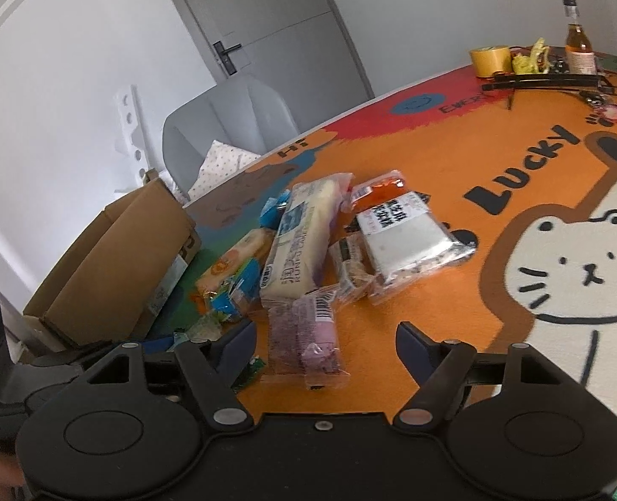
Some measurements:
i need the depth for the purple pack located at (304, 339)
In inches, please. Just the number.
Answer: 6.8
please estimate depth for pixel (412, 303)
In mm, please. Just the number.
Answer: 188
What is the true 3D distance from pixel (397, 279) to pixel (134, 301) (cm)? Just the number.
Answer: 23.6
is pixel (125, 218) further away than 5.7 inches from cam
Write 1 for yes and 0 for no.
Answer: 1
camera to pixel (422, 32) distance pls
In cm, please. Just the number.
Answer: 105.4
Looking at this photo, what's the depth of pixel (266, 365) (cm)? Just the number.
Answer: 20.0
